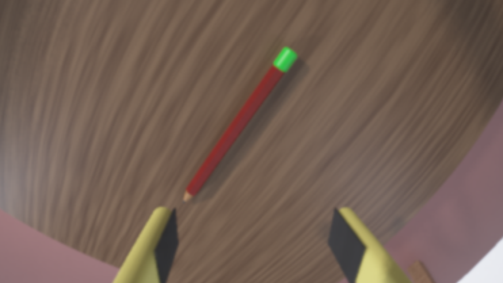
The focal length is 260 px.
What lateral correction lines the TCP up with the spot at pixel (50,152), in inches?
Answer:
5.9 in to the left
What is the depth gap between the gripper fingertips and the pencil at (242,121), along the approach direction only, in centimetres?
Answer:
around 6.5 cm
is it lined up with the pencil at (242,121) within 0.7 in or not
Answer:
no
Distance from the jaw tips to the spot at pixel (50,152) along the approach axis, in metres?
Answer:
around 0.068 m
